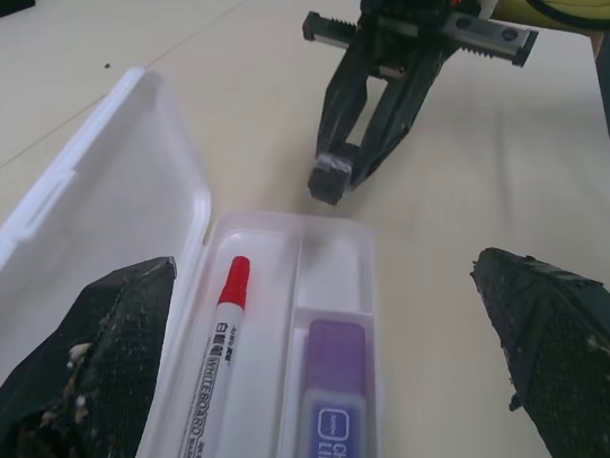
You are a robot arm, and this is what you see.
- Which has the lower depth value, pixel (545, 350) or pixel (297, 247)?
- That would be pixel (545, 350).
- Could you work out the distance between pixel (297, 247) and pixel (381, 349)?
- About 7.2 cm.
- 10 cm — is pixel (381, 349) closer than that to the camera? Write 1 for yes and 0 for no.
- 0
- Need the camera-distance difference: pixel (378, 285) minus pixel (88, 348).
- Roughly 17.4 cm farther from the camera.
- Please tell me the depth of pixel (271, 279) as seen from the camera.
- 23.3 cm.
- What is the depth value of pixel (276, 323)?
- Around 21.6 cm.
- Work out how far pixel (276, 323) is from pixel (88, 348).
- About 15.7 cm.
